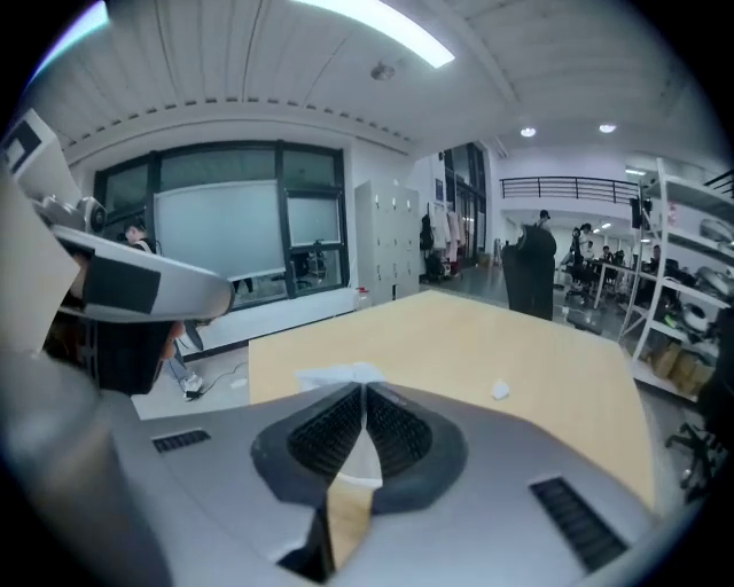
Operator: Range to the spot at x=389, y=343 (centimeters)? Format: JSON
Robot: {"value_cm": 51.0}
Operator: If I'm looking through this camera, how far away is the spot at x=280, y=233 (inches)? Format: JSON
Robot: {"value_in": 83.3}
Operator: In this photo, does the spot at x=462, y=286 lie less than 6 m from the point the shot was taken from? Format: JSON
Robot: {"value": true}
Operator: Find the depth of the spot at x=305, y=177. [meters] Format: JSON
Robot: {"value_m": 2.132}
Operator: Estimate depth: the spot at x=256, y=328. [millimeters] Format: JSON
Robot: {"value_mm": 1903}
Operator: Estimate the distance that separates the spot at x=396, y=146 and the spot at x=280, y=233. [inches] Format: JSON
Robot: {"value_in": 89.9}
